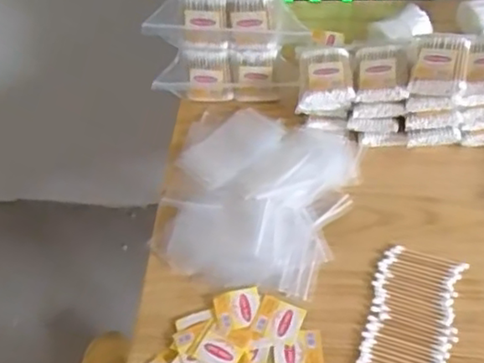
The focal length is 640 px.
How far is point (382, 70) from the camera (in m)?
0.695
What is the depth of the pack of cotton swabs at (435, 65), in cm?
68.3
